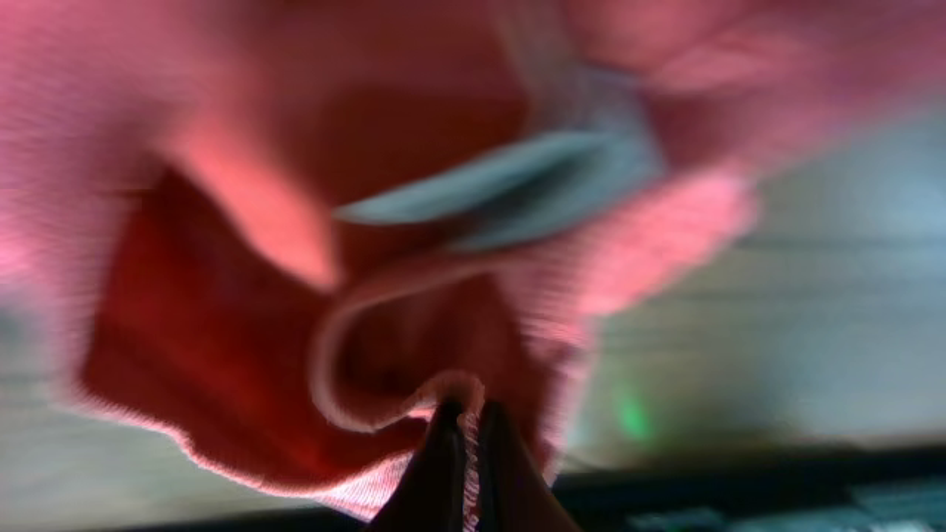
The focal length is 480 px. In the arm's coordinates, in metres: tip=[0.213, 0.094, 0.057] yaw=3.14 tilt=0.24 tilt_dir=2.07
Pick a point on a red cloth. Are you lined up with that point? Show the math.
Red cloth: pixel (263, 330)
Where the gripper would land: (446, 267)
Offset right in the image ~ -0.059 m
Offset up in the image ~ -0.023 m
Image right, in the arm's axes = (cos(yaw), sin(yaw)) = (cos(3.14), sin(3.14)) = (-1.000, 0.002)
Image up, in the arm's axes = (-sin(yaw), cos(yaw)) = (-0.002, -1.000)
Move = offset right * image right + offset up * image up = -0.059 * (-1.000, 0.002) + (-0.023) * (-0.002, -1.000) = (0.059, 0.023) m
New position = tip + move = (0.213, 0.094) + (0.059, 0.023) = (0.272, 0.117) m
Distance to move = sqrt(0.059**2 + 0.023**2) = 0.063 m
Lined up (within 0.02 m)? 0.063 >= 0.02, so no
